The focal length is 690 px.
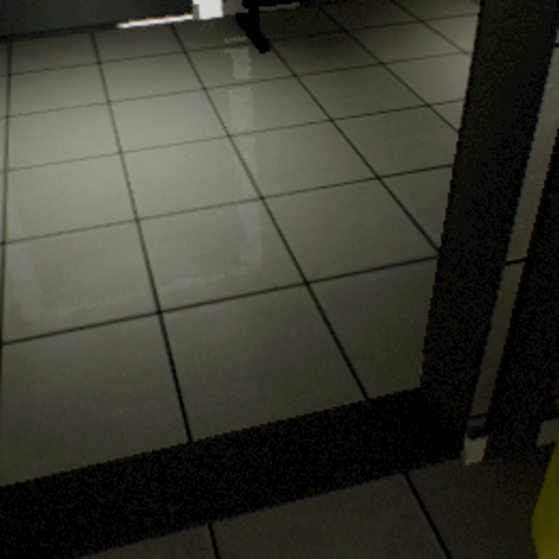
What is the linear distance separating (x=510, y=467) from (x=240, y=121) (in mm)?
1884

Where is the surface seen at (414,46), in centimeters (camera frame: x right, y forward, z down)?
(78, 385, -136)

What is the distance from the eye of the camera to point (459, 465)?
1932mm

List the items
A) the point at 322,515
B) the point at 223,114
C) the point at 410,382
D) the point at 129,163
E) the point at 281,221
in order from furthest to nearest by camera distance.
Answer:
the point at 223,114, the point at 129,163, the point at 281,221, the point at 410,382, the point at 322,515

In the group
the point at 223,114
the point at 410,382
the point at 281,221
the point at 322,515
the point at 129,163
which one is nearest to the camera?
the point at 322,515

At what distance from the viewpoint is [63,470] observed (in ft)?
6.11

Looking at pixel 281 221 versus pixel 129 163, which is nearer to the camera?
pixel 281 221

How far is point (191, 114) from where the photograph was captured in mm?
3219

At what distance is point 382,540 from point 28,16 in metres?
3.41

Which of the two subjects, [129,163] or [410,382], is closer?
[410,382]

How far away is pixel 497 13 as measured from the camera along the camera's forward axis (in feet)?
4.18

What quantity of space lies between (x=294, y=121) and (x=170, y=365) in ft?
4.98

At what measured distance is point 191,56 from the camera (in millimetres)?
3713

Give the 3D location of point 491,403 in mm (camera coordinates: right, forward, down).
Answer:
(496, 1820, 268)

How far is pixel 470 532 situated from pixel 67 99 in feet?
8.49

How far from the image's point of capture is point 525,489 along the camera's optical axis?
1.90 meters

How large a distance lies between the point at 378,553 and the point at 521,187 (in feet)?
2.96

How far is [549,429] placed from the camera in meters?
1.95

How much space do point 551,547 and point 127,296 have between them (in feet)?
4.38

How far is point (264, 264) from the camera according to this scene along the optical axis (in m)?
2.45

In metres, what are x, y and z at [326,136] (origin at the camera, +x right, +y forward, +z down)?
(0.21, 3.09, -0.67)

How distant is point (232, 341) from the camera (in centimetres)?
219
